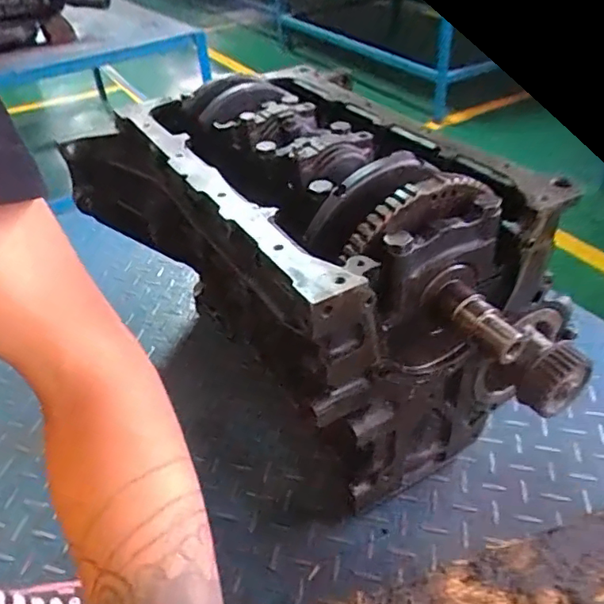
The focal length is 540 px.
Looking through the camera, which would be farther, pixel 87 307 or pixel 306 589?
pixel 306 589

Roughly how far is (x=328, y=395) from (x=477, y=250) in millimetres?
149

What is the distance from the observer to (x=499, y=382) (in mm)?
503

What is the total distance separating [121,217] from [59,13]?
1.958 m

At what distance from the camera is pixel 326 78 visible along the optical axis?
701mm

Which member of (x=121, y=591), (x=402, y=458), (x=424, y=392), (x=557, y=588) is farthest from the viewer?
(x=402, y=458)

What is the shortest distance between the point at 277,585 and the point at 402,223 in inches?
12.91

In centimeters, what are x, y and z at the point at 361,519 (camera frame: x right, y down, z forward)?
(5.6, 20.5, 50.7)

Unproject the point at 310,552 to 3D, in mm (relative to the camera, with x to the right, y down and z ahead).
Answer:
(8, 228, 487)

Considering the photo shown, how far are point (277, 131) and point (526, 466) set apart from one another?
1.357 feet

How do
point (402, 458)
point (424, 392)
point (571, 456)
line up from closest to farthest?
point (424, 392)
point (402, 458)
point (571, 456)

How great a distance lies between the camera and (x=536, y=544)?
0.392 meters

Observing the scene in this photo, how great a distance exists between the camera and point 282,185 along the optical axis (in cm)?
48.1

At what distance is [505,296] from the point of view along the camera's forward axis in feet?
1.423

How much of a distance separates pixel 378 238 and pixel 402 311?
0.055 metres

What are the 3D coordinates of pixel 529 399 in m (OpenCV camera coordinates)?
(0.193, 0.083, 0.463)

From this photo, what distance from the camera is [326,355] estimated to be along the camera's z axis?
363 mm

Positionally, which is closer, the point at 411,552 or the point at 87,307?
the point at 87,307

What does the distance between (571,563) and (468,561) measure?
2.76 inches

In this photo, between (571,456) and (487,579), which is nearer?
(487,579)

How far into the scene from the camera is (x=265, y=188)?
506 mm

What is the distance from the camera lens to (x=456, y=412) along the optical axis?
0.501 m

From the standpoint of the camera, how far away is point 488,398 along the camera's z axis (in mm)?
518
